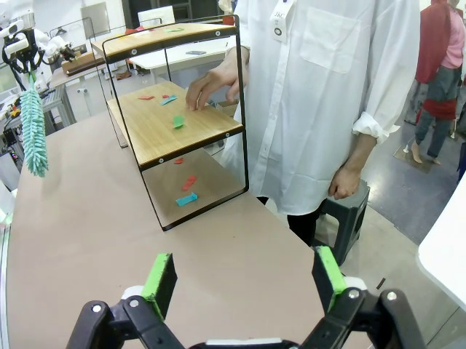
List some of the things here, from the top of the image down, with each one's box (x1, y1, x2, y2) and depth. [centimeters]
1. white name badge: [270, 0, 295, 42], 46.3 cm
2. white table: [131, 38, 229, 83], 174.7 cm
3. cardboard box: [62, 52, 105, 76], 196.1 cm
4. white table: [50, 64, 106, 116], 184.8 cm
5. white table: [0, 114, 323, 349], 51.1 cm
6. green paper scrap: [173, 116, 184, 129], 50.8 cm
7. red paper scrap: [182, 175, 197, 191], 62.4 cm
8. white table: [418, 177, 466, 310], 38.4 cm
9. gray plastic stool: [313, 180, 370, 265], 111.5 cm
10. blue paper scrap: [176, 193, 198, 206], 56.3 cm

